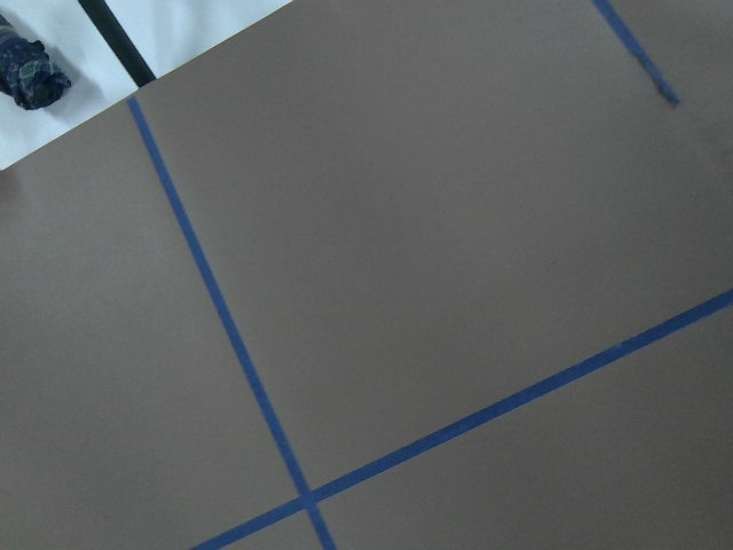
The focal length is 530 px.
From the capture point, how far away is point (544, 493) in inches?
15.46

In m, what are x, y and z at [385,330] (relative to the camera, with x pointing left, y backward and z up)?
(-0.015, -0.428, -0.042)

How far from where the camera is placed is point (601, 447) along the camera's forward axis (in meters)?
0.390

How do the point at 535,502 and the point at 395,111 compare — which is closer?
the point at 535,502

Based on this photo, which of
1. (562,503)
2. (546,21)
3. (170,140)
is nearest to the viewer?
(562,503)

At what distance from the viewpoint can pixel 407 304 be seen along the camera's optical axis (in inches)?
16.85

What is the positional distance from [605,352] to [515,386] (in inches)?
2.77

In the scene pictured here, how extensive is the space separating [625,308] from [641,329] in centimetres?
1.9

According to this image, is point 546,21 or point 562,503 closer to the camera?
point 562,503

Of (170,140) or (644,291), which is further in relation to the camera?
(170,140)

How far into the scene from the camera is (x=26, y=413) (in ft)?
1.555

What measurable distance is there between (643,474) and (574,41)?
340mm

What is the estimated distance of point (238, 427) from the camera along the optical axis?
43.9 centimetres

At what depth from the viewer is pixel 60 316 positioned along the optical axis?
0.481 metres

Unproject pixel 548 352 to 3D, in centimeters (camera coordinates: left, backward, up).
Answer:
(-13.7, -40.5, -5.6)

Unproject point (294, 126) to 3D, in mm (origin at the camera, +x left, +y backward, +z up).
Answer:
(63, -466, 133)

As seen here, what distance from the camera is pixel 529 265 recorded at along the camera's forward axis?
1.364 feet

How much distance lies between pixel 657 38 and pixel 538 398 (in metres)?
0.301

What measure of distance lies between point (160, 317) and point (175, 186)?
0.118 m

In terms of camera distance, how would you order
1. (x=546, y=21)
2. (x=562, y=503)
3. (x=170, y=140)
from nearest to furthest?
(x=562, y=503), (x=546, y=21), (x=170, y=140)

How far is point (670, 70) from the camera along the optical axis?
1.370 ft

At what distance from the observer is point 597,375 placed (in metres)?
0.397

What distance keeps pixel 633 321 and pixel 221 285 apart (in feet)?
1.084
